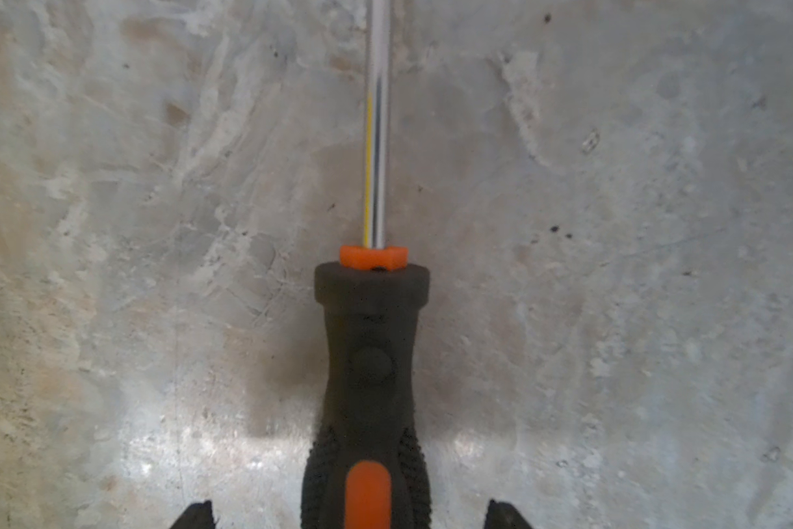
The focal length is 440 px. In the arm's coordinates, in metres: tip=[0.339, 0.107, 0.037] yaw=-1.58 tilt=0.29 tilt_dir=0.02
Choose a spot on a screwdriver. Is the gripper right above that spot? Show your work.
Screwdriver: at (368, 372)
Where the gripper would land: (360, 509)
Gap right in the image ≈ 0.001 m
Gap up in the image ≈ 0.029 m
Image right, in the arm's axes = (cos(yaw), sin(yaw)) = (cos(-1.58), sin(-1.58)) = (-0.009, -1.000)
Image up, in the arm's axes = (-sin(yaw), cos(yaw)) = (1.000, -0.009)
Move = gap right · image right + gap up · image up = 0.001 · (-0.009, -1.000) + 0.029 · (1.000, -0.009) = (0.029, -0.001) m
Goal = tip + move = (0.339, 0.107) + (0.029, -0.001) = (0.368, 0.106) m
Length of the move = √(0.029² + (-0.001)²) = 0.029 m
Lined up (within 0.02 m)? 0.029 ≥ 0.02, so no
